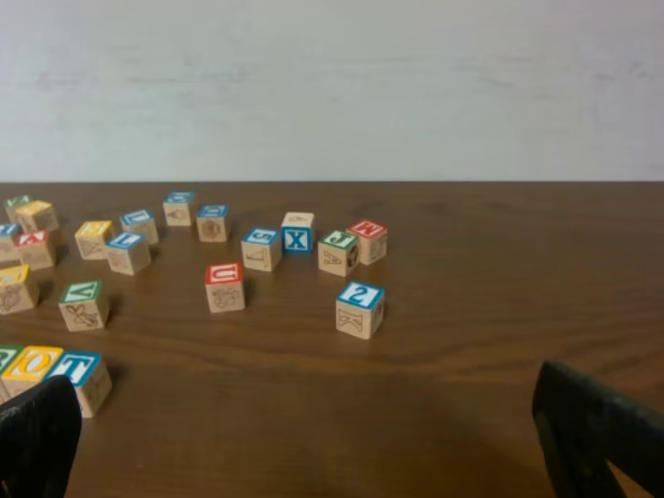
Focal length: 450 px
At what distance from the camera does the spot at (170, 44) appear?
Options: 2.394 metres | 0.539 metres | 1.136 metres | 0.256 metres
0.539 metres
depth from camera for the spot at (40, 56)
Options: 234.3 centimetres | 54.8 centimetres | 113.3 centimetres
54.8 centimetres
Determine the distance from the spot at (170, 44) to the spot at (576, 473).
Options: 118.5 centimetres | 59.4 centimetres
59.4 centimetres
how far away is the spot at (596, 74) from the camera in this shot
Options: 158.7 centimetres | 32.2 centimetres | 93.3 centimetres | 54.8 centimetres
54.8 centimetres
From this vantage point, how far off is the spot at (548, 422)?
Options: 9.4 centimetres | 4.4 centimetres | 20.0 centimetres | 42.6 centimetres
9.4 centimetres
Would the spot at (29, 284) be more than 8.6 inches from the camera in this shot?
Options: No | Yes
Yes
